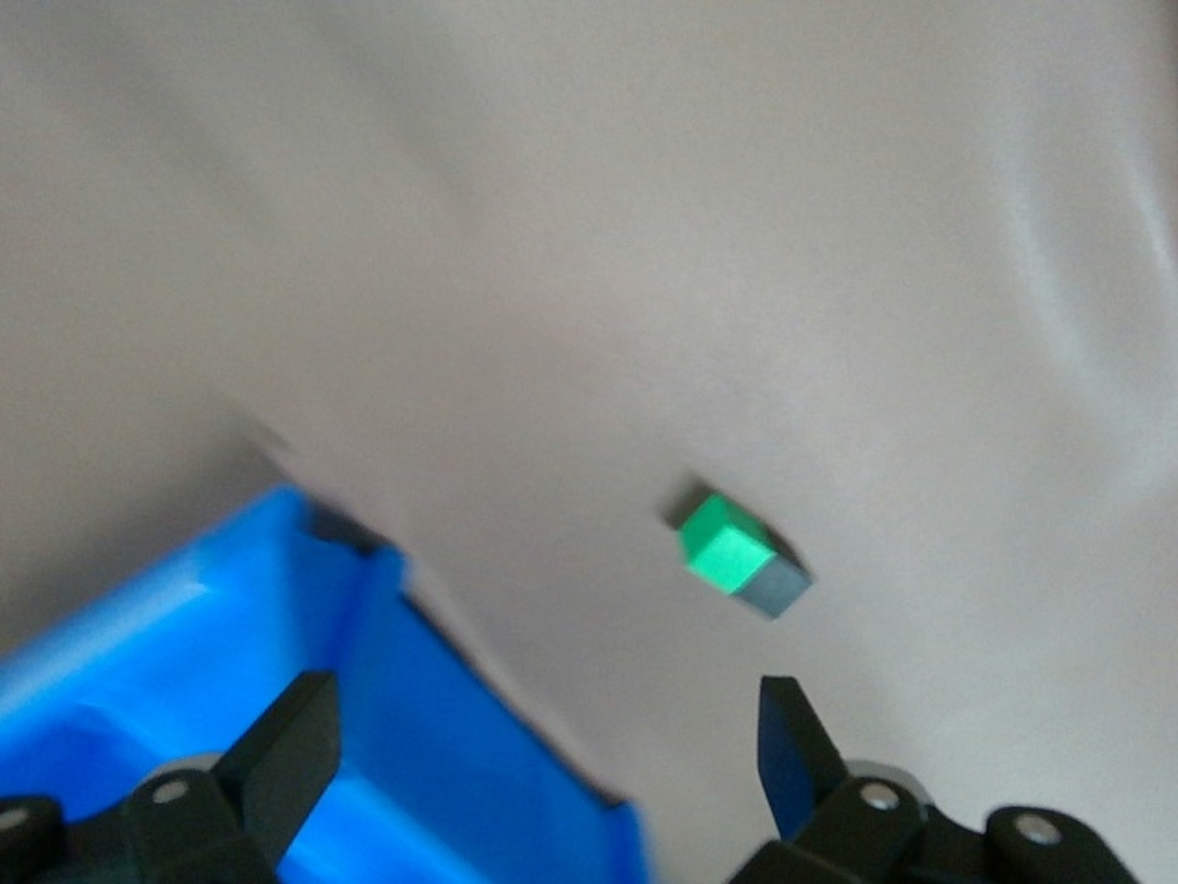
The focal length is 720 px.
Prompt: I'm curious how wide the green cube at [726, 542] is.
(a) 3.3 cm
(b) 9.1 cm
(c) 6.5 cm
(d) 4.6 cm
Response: d

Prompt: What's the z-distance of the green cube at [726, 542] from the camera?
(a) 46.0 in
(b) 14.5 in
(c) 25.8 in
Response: b

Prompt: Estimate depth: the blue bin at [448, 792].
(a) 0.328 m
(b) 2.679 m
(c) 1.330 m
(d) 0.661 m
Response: a

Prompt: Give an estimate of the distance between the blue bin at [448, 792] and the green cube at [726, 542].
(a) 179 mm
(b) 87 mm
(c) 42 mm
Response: a

